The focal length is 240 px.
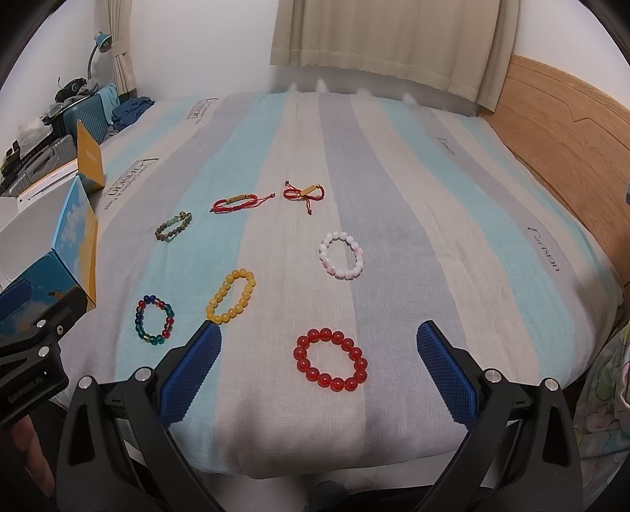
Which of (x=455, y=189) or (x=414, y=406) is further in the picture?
(x=455, y=189)

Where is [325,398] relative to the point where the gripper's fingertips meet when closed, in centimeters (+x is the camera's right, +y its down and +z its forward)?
(0.2, 10.5, 8.3)

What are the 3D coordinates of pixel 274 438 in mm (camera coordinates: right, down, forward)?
(-45, 172, 179)

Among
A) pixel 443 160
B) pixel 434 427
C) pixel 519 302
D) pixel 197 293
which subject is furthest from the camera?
pixel 443 160

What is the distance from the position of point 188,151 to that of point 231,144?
5.09 inches

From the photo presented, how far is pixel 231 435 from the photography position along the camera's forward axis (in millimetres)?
174

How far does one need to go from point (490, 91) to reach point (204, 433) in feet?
5.65

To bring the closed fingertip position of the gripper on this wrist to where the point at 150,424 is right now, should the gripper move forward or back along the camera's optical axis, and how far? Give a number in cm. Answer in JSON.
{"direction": "back", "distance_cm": 8.9}

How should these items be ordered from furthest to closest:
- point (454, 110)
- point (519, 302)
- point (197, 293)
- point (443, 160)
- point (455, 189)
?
1. point (454, 110)
2. point (443, 160)
3. point (455, 189)
4. point (519, 302)
5. point (197, 293)

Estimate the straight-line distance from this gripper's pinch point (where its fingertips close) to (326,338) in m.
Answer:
0.14

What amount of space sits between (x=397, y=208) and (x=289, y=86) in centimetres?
103.4

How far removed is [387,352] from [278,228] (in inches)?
9.26

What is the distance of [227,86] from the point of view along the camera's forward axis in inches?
38.14

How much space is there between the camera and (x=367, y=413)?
20.3 centimetres

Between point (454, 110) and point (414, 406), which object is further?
point (454, 110)

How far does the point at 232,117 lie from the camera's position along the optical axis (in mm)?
786

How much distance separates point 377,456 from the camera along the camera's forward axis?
17.2cm

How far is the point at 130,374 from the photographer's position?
189mm

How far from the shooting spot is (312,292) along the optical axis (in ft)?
0.97

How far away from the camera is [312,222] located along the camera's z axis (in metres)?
0.38

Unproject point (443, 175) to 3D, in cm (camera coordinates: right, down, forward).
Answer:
(33.5, -22.3, 58.5)

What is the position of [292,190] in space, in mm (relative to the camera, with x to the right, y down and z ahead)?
(-54, -122, 435)

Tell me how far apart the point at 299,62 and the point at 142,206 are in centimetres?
93.2

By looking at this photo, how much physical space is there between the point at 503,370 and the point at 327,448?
0.801 feet

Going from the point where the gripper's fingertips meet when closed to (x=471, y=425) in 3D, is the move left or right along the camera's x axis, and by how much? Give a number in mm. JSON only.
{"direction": "right", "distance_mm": 46}

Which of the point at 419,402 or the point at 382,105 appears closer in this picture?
the point at 419,402

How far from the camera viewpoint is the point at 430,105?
111.4 cm
